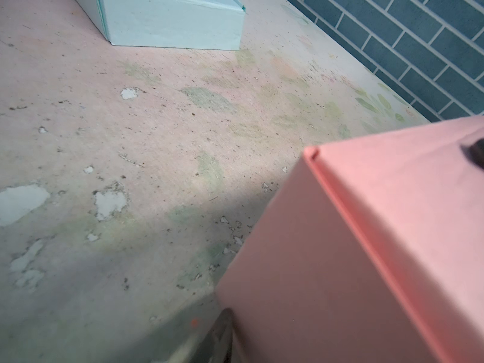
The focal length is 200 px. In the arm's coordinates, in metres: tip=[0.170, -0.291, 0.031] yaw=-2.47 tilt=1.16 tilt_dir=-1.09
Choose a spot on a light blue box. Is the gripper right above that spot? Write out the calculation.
Light blue box: pixel (197, 24)
Where the gripper would land: (269, 316)
Offset right in the image ≈ -0.084 m
Offset up in the image ≈ 0.256 m
Image right, in the arm's axes = (cos(yaw), sin(yaw)) = (cos(-2.47), sin(-2.47)) = (-0.783, -0.622)
Image up, in the arm's axes = (-sin(yaw), cos(yaw)) = (0.622, -0.783)
Move = offset right × image right + offset up × image up = -0.084 × (-0.783, -0.622) + 0.256 × (0.622, -0.783) = (0.225, -0.148) m
Target = tip + move = (0.170, -0.291) + (0.225, -0.148) = (0.395, -0.439) m
Distance to move = √(0.225² + (-0.148)²) = 0.269 m
Lined up (within 0.02 m)? 0.269 ≥ 0.02, so no
